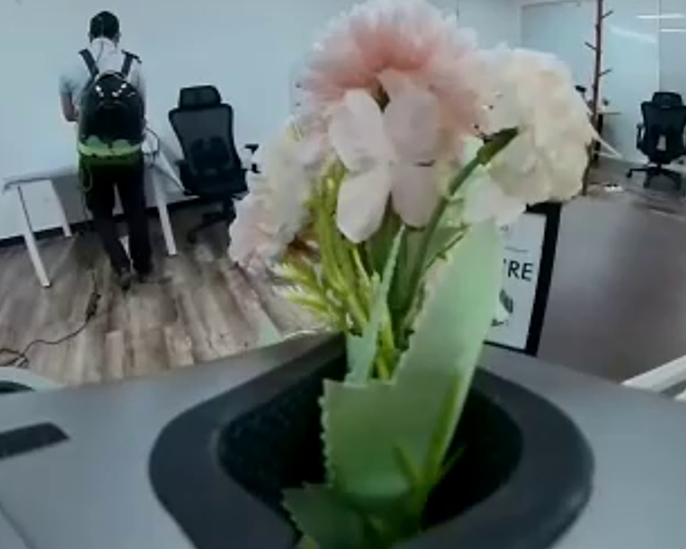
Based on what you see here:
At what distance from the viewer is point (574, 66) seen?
11.472ft

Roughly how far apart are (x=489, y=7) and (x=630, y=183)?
130.74 inches

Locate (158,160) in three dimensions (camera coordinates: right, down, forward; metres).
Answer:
(-1.246, -0.688, 2.075)

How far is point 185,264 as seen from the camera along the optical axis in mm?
2377

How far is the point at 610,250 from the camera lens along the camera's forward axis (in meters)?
0.582

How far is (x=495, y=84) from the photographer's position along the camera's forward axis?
71 millimetres

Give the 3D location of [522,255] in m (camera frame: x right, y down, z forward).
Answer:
(0.210, -0.014, 0.372)

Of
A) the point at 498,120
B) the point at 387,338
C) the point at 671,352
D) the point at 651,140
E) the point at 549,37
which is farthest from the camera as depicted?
the point at 549,37

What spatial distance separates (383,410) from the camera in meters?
0.085

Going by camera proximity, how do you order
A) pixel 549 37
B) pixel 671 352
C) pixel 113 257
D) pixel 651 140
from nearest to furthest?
1. pixel 671 352
2. pixel 113 257
3. pixel 651 140
4. pixel 549 37

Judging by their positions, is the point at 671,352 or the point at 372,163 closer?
the point at 372,163

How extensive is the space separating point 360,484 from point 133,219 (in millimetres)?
2441

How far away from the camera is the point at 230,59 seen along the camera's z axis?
2804mm

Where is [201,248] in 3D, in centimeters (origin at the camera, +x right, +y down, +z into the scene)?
(-108.0, -16.3, 257.5)

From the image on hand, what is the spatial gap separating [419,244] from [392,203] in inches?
0.53

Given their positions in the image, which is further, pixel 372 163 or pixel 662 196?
pixel 662 196

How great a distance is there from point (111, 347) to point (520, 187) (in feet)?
6.627

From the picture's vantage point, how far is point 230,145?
2734 millimetres

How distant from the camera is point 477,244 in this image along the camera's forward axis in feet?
0.250

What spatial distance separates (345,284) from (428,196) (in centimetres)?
3.7

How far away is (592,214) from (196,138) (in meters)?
2.788

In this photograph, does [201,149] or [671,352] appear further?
[201,149]

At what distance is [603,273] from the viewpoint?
52.6 cm
